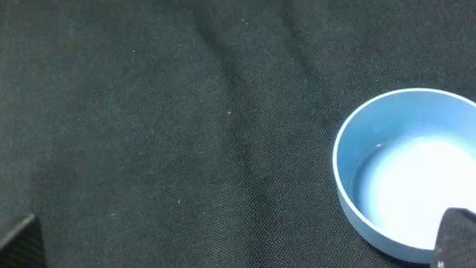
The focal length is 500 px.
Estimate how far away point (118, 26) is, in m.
0.52
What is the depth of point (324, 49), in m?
0.45
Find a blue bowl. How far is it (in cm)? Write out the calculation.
Location: (402, 170)
Endpoints: (406, 90), (406, 261)
Span in the image = 261 − 90 = 171 px
Physical span ≈ 11.6 cm
Depth = focal length × physical span / span in the image = 500 × 11.6 / 171 = 33.9 cm
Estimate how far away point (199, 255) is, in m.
0.37
